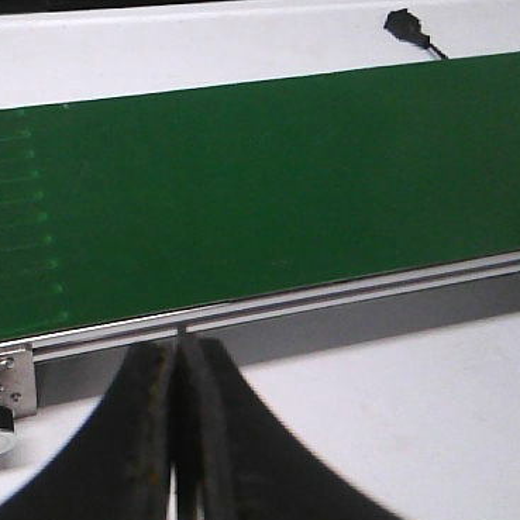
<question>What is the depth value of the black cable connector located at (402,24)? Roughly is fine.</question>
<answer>57cm</answer>
